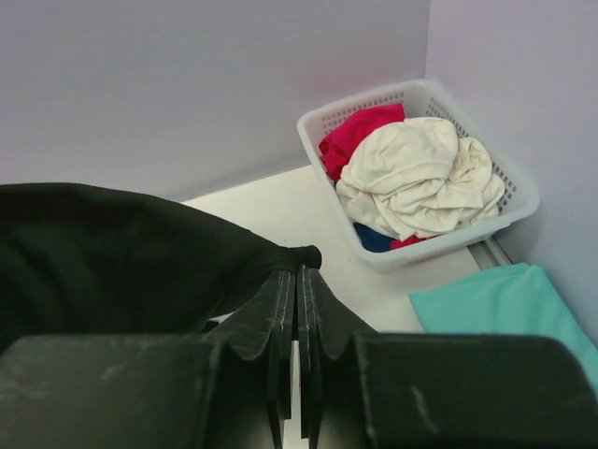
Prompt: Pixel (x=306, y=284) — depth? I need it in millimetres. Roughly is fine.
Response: 116

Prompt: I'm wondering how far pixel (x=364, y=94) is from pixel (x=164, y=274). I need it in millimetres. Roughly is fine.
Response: 575

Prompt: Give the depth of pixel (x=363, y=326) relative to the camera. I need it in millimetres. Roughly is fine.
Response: 84

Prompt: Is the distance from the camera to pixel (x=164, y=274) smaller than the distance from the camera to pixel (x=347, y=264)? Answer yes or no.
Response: Yes.

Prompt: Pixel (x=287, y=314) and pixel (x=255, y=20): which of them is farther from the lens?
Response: pixel (x=255, y=20)

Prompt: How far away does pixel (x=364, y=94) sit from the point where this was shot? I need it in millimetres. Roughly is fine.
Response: 677

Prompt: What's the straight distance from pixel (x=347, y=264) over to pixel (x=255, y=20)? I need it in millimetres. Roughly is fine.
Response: 395

